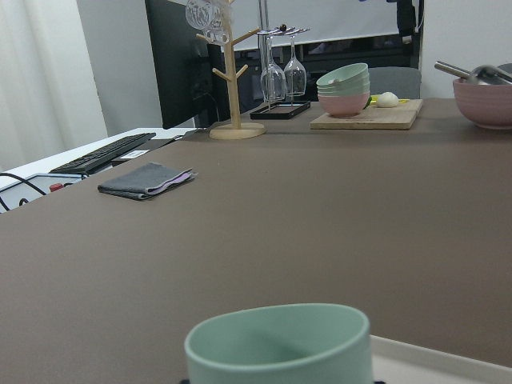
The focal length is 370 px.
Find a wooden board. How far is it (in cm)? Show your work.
Pixel: (398, 118)
Edges: (314, 128), (417, 113)
Size in pixels = √((417 − 314)² + (128 − 113)²) = 104 px
Real size ≈ 25.3 cm
Depth = focal length × real size ÷ size in pixels = 370 × 25.3 ÷ 104 = 90.0 cm
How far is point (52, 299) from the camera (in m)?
0.356
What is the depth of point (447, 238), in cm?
39.3
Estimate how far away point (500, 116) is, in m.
0.729
